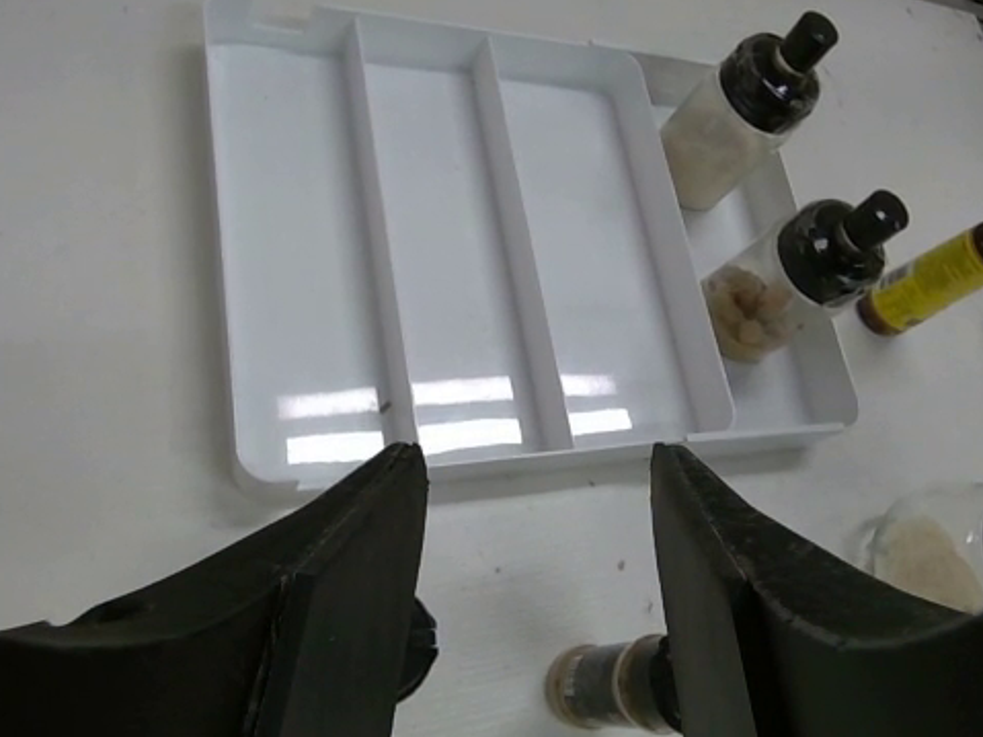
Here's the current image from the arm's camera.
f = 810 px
In the pointing direction, the distance still to close between the jaws and the white tray @ (x=460, y=265) is 9.9 inches.
The lateral move that lines the hand up with the white tray @ (x=460, y=265) is 2.1 inches left.
